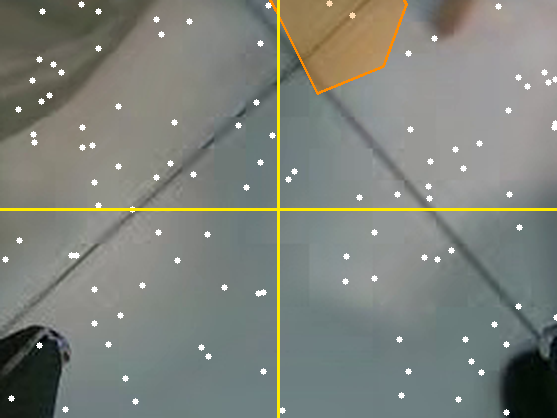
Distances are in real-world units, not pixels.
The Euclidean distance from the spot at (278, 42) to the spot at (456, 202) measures 8.0 in.
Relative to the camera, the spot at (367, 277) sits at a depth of 26.4 in.
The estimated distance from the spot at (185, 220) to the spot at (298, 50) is 6.9 in.
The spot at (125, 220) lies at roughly 28.4 in from the camera.
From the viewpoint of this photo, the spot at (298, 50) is 27.3 in away.
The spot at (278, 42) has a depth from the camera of 27.5 in.
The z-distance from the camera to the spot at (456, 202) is 25.8 in.
